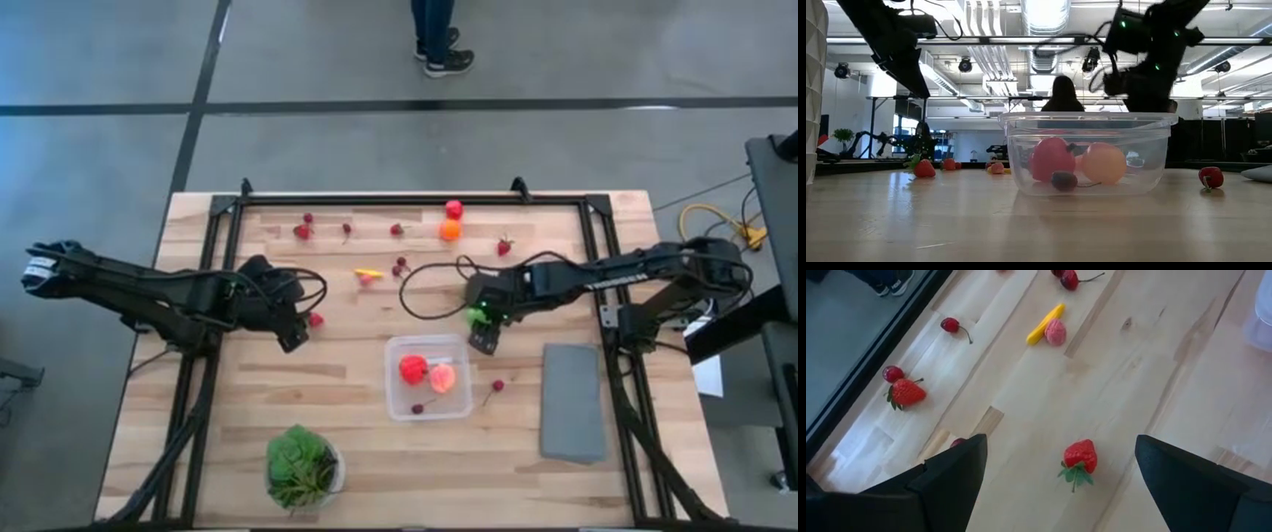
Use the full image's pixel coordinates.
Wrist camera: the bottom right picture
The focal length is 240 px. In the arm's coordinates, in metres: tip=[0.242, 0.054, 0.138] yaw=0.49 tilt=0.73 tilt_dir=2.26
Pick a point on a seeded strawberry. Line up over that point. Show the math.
Seeded strawberry: pixel (1080, 457)
Going straight down, the gripper lands at: (1074, 468)
Gap right in the image ≈ 0.007 m
Gap up in the image ≈ 0.010 m
Image right, in the arm's axes = (cos(yaw), sin(yaw)) = (cos(0.49), sin(0.49)) = (0.882, 0.471)
Image up, in the arm's axes = (-sin(yaw), cos(yaw)) = (-0.471, 0.882)
Move = gap right × image right + gap up × image up = 0.007 × (0.882, 0.471) + 0.010 × (-0.471, 0.882) = (0.001, 0.012) m
New position = tip + move = (0.242, 0.054) + (0.001, 0.012) = (0.243, 0.066) m
Distance to move = √(0.001² + 0.012²) = 0.012 m
Lined up to begin with (within 0.02 m)? 0.012 < 0.02, so yes
